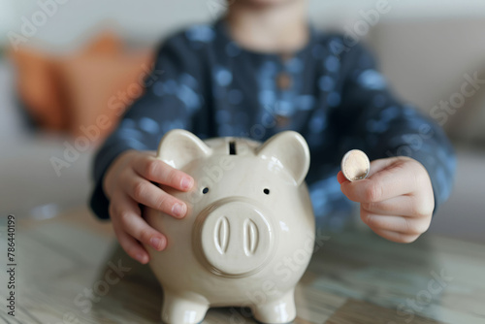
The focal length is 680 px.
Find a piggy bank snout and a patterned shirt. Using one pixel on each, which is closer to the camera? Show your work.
Piggy bank snout: at (234, 238), depth ≈ 48.5 cm
Patterned shirt: at (277, 105), depth ≈ 79.3 cm
Depths: 48.5 < 79.3
Answer: piggy bank snout
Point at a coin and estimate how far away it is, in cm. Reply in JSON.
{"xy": [355, 165], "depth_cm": 49.8}
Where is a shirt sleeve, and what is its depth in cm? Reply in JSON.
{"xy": [154, 112], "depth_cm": 71.4}
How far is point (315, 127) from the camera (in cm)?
80.3
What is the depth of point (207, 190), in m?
0.498
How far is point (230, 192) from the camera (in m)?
0.494
